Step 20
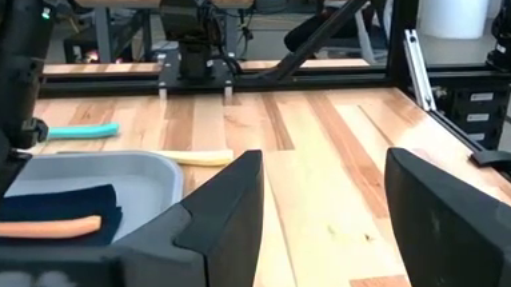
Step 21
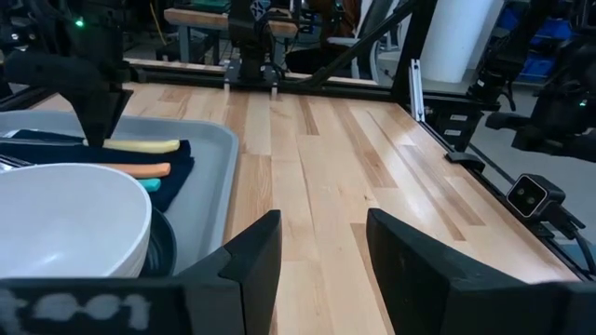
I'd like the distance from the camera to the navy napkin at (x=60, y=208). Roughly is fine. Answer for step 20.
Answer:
That's 0.41 m.
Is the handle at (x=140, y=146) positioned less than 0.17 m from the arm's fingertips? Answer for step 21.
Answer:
no
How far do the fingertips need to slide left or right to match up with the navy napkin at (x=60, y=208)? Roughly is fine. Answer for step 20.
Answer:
Close to 0.23 m left.
